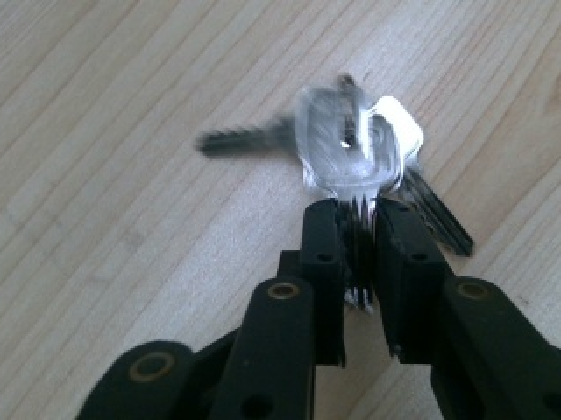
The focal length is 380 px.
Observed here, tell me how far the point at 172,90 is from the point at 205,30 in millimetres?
21

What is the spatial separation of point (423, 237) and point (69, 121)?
0.110 m

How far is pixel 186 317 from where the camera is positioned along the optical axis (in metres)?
0.115

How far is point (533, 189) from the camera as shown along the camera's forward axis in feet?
0.344

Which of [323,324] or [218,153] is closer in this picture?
[323,324]

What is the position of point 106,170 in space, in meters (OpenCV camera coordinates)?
(-0.052, -0.012, 0.121)

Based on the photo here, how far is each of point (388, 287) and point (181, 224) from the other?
2.56 inches

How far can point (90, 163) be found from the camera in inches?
4.79

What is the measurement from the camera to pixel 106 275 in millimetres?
118

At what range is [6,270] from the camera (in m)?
0.122

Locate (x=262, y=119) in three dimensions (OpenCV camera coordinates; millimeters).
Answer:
(-5, -27, 116)

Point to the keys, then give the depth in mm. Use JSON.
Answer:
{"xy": [358, 149], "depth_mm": 93}

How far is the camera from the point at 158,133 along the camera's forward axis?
0.120m

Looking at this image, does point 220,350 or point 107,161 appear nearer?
point 220,350

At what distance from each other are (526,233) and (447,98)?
0.046 meters

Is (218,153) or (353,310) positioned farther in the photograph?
(218,153)

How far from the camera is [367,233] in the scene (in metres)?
0.092

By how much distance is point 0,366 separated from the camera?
0.394 ft
